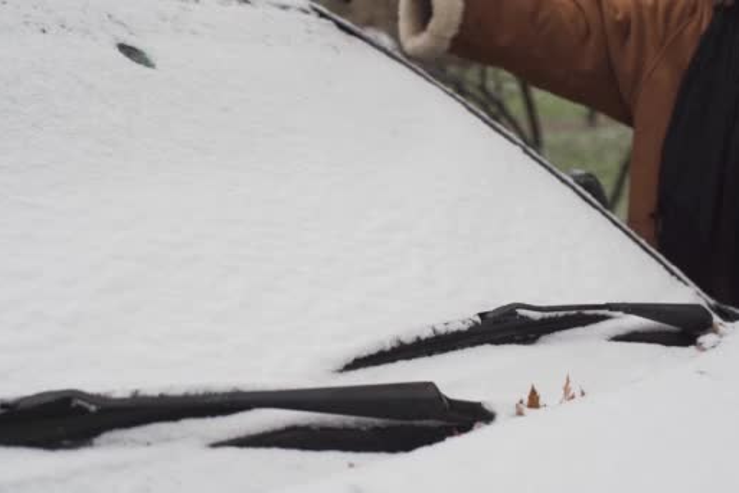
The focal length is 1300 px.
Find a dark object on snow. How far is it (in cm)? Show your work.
Pixel: (545, 326)
Endpoints: (340, 369), (709, 312)
Apparent size = √((709 − 340)² + (369 − 312)²) = 373 px
Real size ≈ 45.0 cm
Distance = focal length × real size / apparent size = 1300 × 45.0 / 373 = 156.8 cm
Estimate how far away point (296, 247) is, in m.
1.545
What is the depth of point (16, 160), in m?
1.503
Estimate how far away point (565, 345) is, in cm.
157.5
